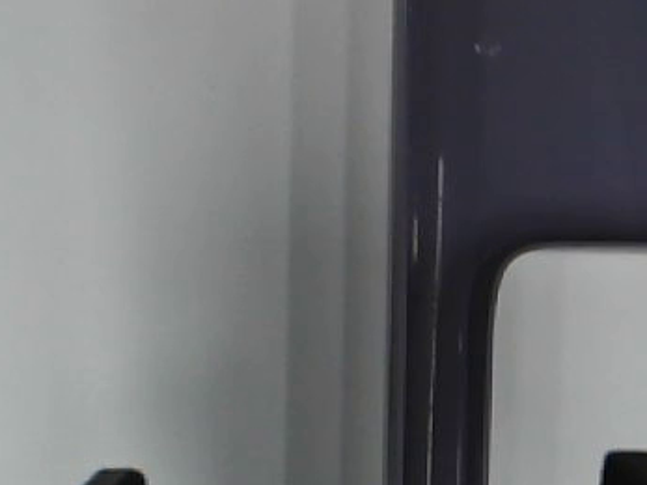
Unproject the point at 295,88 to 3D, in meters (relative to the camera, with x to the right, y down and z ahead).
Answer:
(-0.009, -0.048, 0.293)

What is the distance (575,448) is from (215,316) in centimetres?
12.4

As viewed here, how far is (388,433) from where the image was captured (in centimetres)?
28.8

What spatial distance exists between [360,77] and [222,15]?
1.84 inches

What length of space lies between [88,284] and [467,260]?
117mm

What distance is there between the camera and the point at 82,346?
0.278 m

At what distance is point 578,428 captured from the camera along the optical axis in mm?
295

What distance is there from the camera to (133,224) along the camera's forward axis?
0.930 ft

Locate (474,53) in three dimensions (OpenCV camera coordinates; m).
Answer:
(0.048, -0.060, 0.296)

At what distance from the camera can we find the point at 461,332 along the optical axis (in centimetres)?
28.9

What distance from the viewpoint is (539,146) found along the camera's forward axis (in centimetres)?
29.6

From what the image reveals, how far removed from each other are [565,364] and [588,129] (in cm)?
7.7

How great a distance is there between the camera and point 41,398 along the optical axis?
0.275 m

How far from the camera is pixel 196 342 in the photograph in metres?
0.283

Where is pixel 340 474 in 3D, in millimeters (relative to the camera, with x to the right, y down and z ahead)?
(5, 73, 286)

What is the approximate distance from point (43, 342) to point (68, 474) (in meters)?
0.040

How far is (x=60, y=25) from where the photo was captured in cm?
28.6

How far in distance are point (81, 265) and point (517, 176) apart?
139 millimetres
